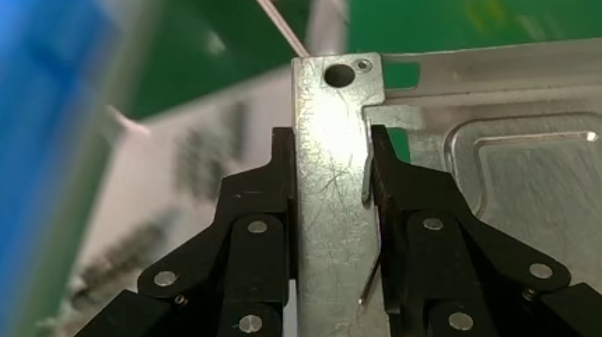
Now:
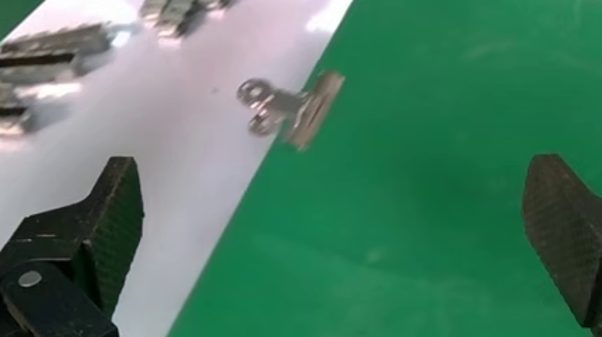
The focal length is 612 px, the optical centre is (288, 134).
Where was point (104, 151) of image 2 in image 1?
hidden
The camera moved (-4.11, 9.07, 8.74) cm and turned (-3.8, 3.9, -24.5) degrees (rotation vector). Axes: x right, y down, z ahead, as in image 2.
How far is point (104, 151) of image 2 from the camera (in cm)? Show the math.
Same point in image 1: hidden, so can't triangulate
Estimated depth: about 56.8 cm
